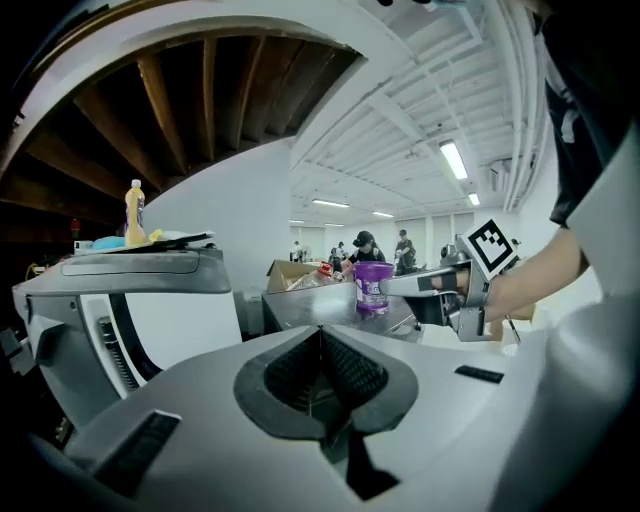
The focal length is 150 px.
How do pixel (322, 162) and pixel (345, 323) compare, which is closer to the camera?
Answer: Pixel (345, 323).
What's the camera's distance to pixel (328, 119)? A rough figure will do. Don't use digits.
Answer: One hundred twenty-two centimetres.
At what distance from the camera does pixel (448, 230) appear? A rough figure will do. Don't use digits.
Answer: Three hundred ninety centimetres.
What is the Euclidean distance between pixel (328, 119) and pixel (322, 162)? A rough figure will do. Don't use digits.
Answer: One hundred twenty-seven centimetres.
